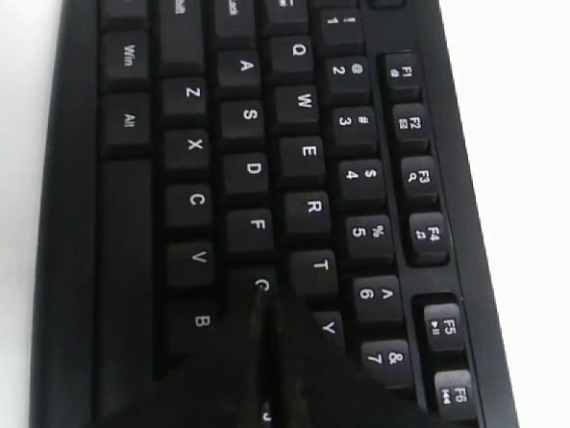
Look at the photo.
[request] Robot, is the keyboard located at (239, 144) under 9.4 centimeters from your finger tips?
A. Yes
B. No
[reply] A
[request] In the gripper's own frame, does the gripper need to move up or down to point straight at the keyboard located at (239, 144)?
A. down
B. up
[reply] B
